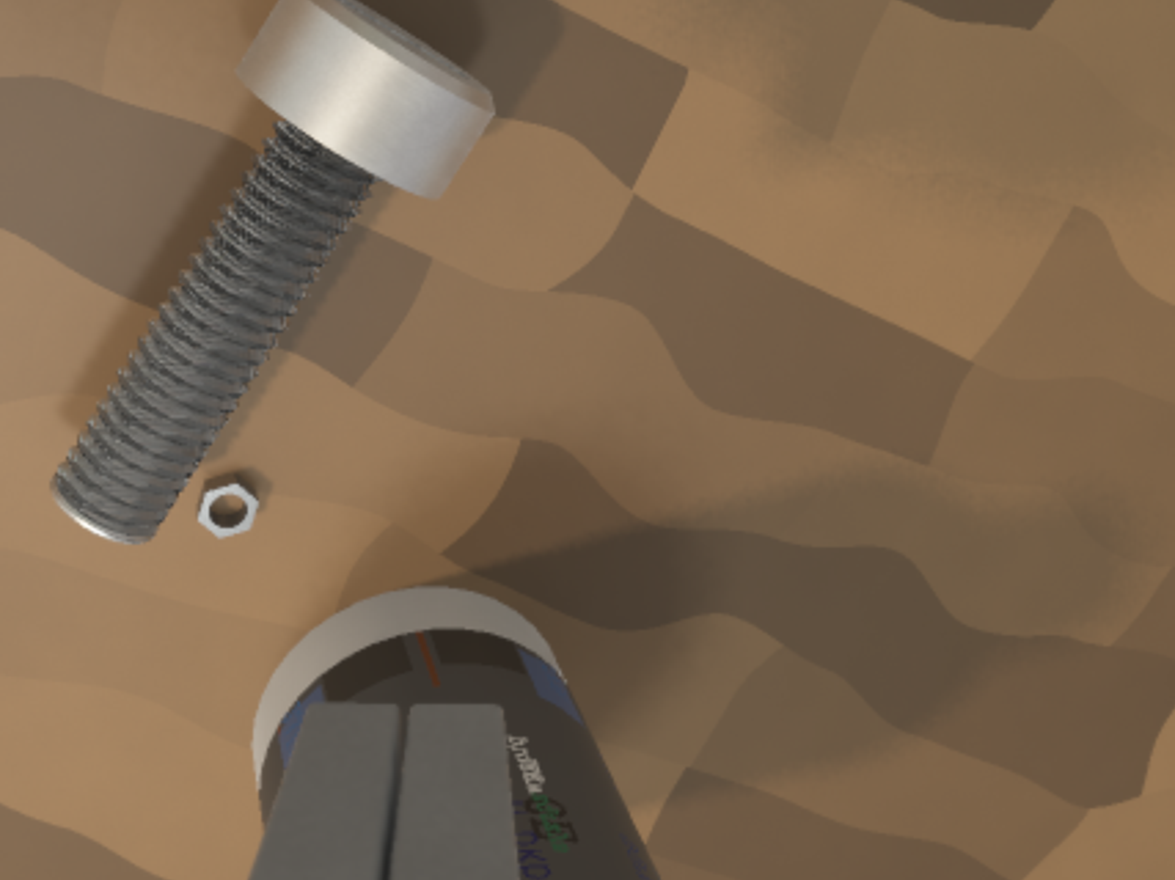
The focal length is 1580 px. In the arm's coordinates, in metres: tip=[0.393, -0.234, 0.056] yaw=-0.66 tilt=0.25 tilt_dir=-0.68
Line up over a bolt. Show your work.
Bolt: pixel (271, 240)
Where the gripper would land: (271, 326)
Offset right in the picture ≈ 0.001 m
Offset up in the picture ≈ 0.016 m
Picture right, in the arm's axes = (cos(yaw), sin(yaw)) = (cos(-0.66), sin(-0.66)) = (0.790, -0.613)
Picture up, in the arm's axes = (-sin(yaw), cos(yaw)) = (0.613, 0.790)
Move = offset right × picture right + offset up × picture up = 0.001 × (0.790, -0.613) + 0.016 × (0.613, 0.790) = (0.011, 0.012) m
Goal = tip + move = (0.393, -0.234) + (0.011, 0.012) = (0.404, -0.222) m
Length of the move = √(0.011² + 0.012²) = 0.016 m
Already lined up (within 0.02 m)? 0.016 < 0.02, so yes
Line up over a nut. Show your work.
Nut: pixel (227, 521)
Where the gripper would land: (271, 326)
Offset right in the picture ≈ -0.008 m
Offset up in the picture ≈ -0.045 m
Picture right, in the arm's axes = (cos(yaw), sin(yaw)) = (cos(-0.66), sin(-0.66)) = (0.790, -0.613)
Picture up, in the arm's axes = (-sin(yaw), cos(yaw)) = (0.613, 0.790)
Move = offset right × picture right + offset up × picture up = -0.008 × (0.790, -0.613) + (-0.045) × (0.613, 0.790) = (-0.034, -0.031) m
Goal = tip + move = (0.393, -0.234) + (-0.034, -0.031) = (0.359, -0.265) m
Length of the move = √((-0.034)² + (-0.031)²) = 0.046 m
Already lined up (within 0.02 m)? 0.046 ≥ 0.02, so no
